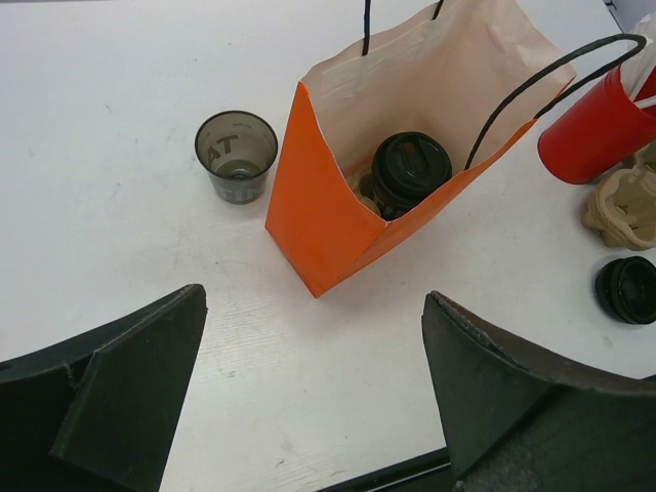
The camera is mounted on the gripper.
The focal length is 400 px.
### Determine if the end effector, advanced 15 centimetres along its pointing direction, would still be short of the lid at (411, 163). Return a boolean.
True

### Could you work out how far sideways the hand has to go to line up with the orange paper bag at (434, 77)?
10.9 centimetres right

### How much farther forward along the approach axis is the orange paper bag than the fingertips?
30.9 centimetres

